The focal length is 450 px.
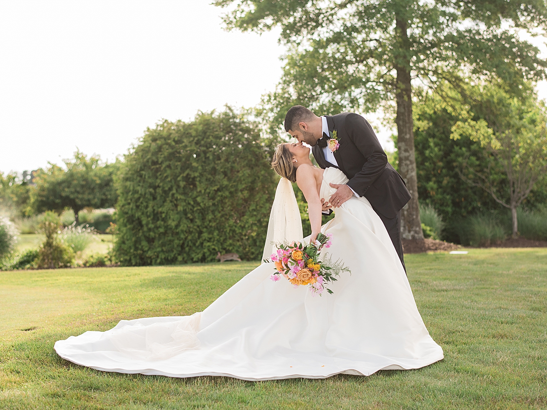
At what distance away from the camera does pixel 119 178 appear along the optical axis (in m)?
10.6

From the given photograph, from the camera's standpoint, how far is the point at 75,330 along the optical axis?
4.20m

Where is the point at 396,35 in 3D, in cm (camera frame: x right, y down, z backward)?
(281, -389, -1046)

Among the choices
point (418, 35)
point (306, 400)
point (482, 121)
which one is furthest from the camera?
point (482, 121)

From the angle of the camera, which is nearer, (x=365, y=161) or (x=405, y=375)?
(x=405, y=375)

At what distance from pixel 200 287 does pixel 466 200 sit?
39.4 feet

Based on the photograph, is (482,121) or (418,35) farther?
(482,121)

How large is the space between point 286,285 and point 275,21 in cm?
873

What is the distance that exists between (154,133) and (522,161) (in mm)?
10610

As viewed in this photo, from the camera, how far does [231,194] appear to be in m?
10.1

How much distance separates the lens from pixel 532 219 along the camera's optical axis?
14.0 metres

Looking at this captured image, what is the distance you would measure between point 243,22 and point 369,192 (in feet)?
26.7

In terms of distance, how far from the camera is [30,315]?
510 centimetres

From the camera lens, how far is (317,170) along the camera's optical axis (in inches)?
158

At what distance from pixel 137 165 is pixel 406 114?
6688mm

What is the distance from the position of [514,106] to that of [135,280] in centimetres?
1271

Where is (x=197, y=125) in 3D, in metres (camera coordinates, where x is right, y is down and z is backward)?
(-1.71, -1.78, -10.19)

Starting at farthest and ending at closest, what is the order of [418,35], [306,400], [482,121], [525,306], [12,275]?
[482,121], [418,35], [12,275], [525,306], [306,400]

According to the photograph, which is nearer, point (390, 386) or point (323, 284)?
point (390, 386)

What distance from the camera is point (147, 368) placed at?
3.06 m

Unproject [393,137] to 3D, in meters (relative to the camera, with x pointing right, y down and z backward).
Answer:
(4.37, -2.47, -16.57)

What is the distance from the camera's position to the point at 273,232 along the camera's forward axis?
435 centimetres

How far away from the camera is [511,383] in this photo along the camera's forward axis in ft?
9.47
